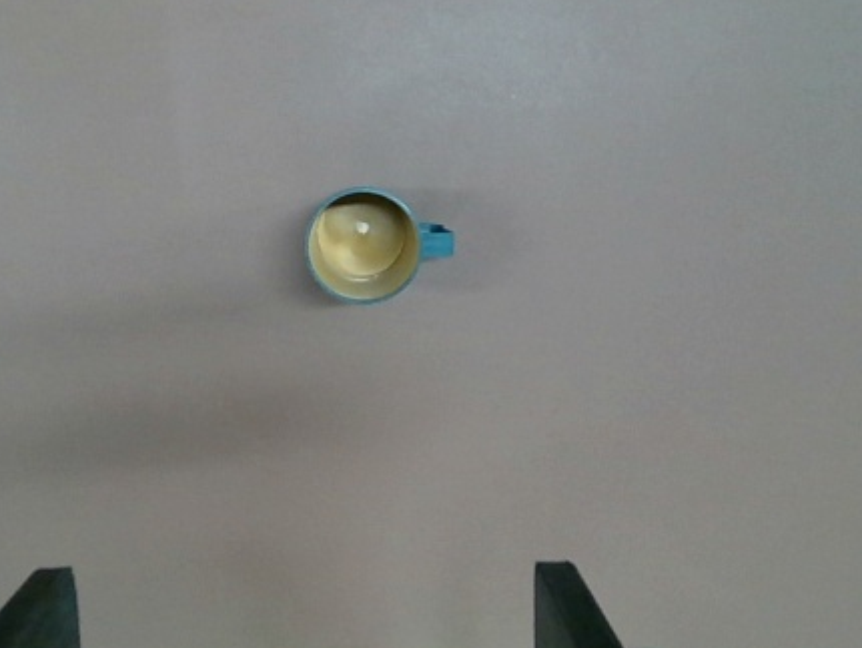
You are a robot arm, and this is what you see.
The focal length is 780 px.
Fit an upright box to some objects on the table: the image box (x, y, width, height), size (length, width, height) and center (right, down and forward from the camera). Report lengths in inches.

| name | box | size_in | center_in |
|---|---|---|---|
| blue mug | [305, 187, 150, 118] | [4.0, 3.6, 1.5] | [-1.9, -2.3, 24.3] |

